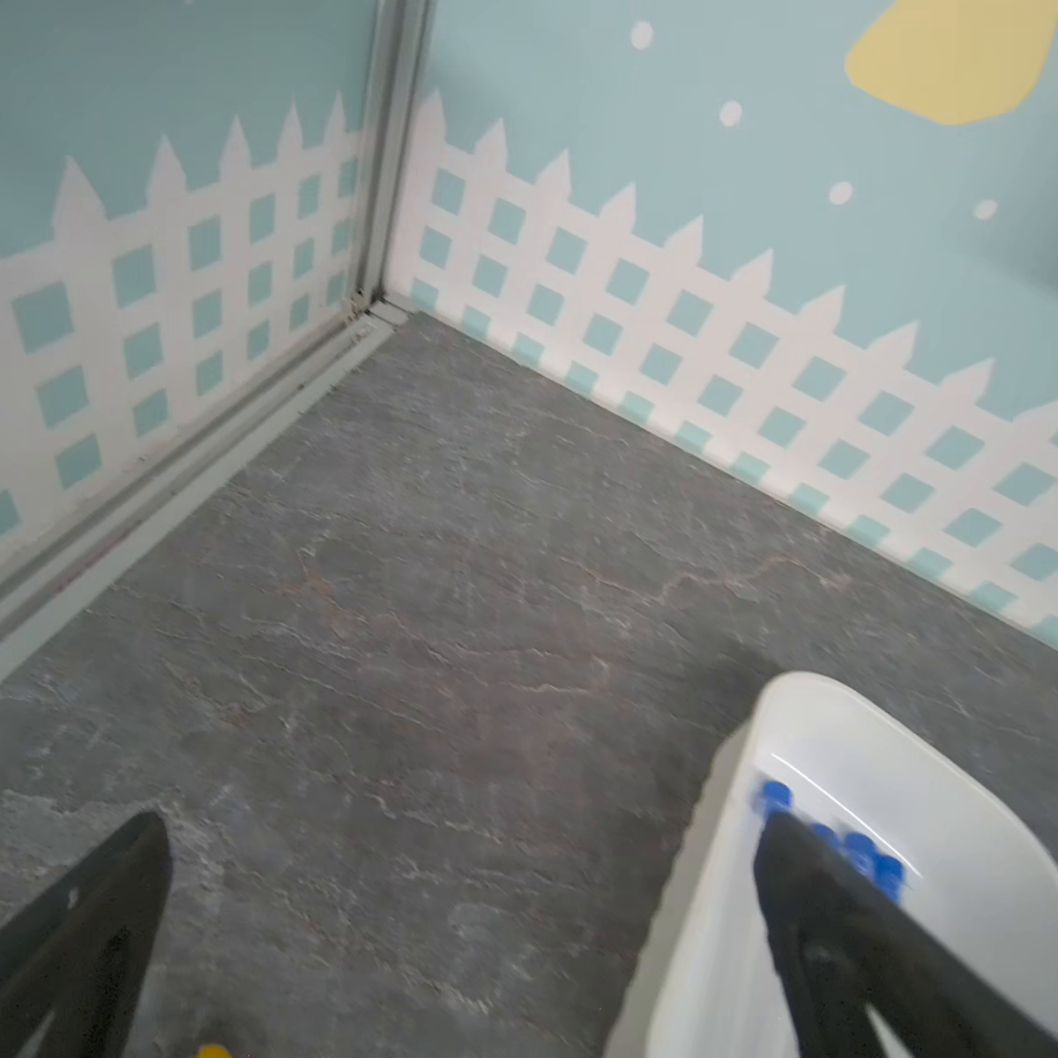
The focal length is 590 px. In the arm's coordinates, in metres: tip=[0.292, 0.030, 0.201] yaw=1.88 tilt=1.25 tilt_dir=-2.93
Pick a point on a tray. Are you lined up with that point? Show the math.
Tray: at (703, 914)
Where the gripper would land if lowered vertically: (319, 1007)
Error right in the image ≈ 0.136 m
Error up in the image ≈ 0.024 m
Image right, in the arm's axes = (cos(yaw), sin(yaw)) = (cos(1.88), sin(1.88)) = (-0.304, 0.953)
Image up, in the arm's axes = (-sin(yaw), cos(yaw)) = (-0.953, -0.304)
Move = error right * image right + error up * image up = 0.136 * (-0.304, 0.953) + 0.024 * (-0.953, -0.304) = (-0.064, 0.122) m
New position = tip + move = (0.292, 0.030) + (-0.064, 0.122) = (0.228, 0.152) m
Length of the move = sqrt((-0.064)^2 + 0.122^2) = 0.138 m
Lined up (within 0.02 m)? 0.138 >= 0.02, so no
